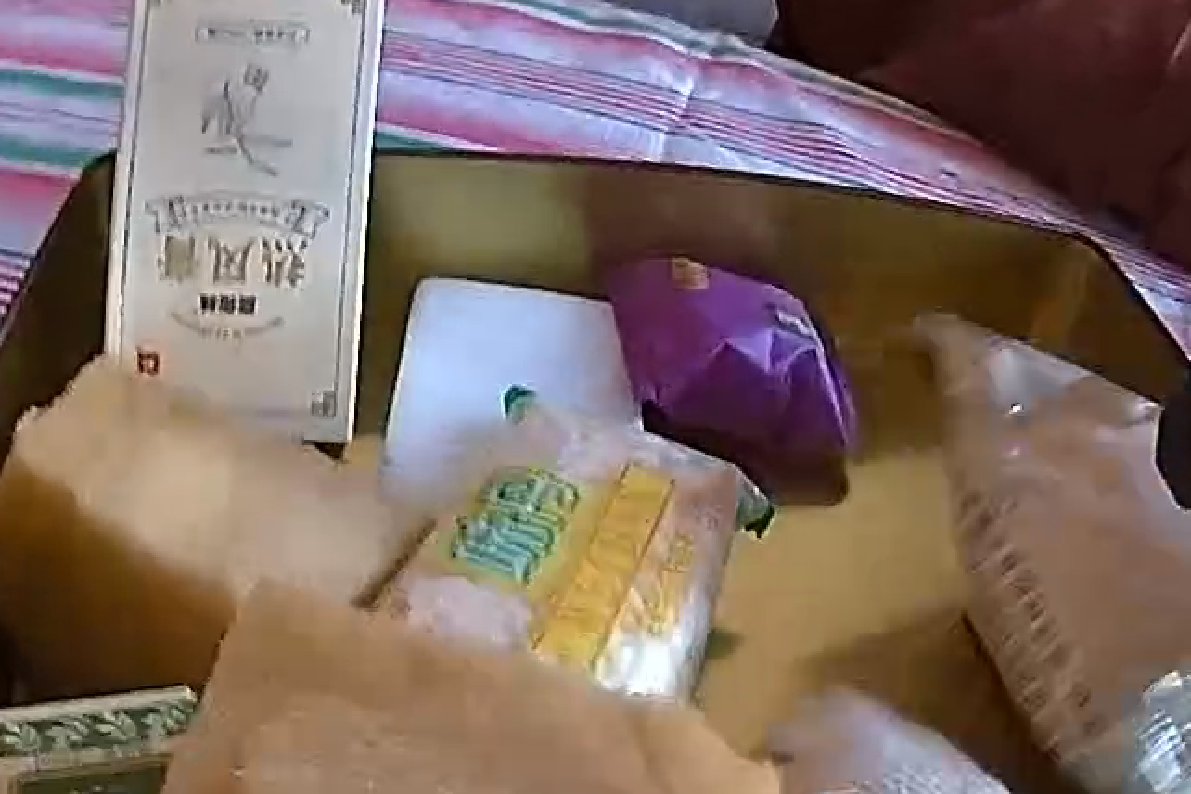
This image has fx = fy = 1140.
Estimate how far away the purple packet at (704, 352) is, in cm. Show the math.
Actual size ≈ 7.2 cm
Endpoints: (604, 294), (856, 440)
Size in pixels = sqrt((856 - 604)^2 + (440 - 294)^2) = 291 px
Depth = focal length * actual size / size in pixels = 1140 * 7.2 / 291 = 28.2 cm
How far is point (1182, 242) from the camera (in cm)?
36.7
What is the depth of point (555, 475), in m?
0.203
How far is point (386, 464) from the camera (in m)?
0.236
